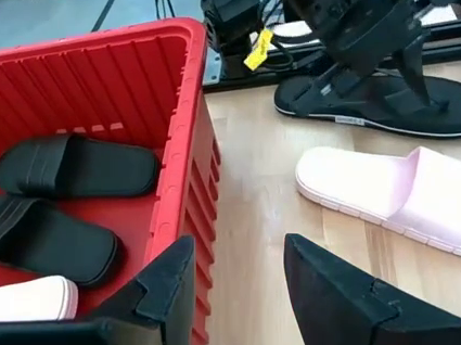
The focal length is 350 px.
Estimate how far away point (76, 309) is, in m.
0.44
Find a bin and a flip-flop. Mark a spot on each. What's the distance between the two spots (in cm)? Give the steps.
Bin: pixel (104, 85), depth ≈ 47.4 cm
Flip-flop: pixel (27, 237), depth ≈ 47.9 cm
Difference in the image plane ≈ 23.3 cm
Depth difference = 47.9 − 47.4 = 0.5 cm
Straight-line distance = √(difference in the image plane² + depth difference²) = √(23.3² + 0.5²) = 23.3 cm
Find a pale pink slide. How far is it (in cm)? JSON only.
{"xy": [39, 299], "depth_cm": 40.4}
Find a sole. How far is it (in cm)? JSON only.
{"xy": [338, 119], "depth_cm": 51.2}
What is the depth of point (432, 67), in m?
0.54
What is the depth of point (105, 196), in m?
0.52
